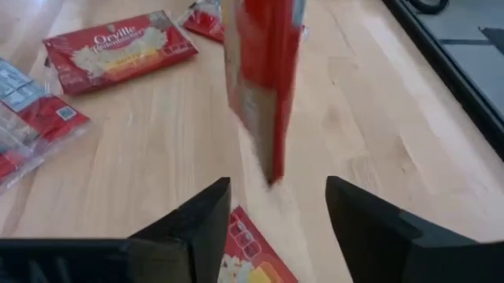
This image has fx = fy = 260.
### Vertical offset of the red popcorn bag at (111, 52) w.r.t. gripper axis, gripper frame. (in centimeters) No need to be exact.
5 cm up

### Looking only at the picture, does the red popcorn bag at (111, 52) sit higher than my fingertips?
yes

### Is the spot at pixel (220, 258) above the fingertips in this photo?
no

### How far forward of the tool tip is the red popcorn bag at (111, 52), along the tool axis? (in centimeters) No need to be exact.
about 22 cm

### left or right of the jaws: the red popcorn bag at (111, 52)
left

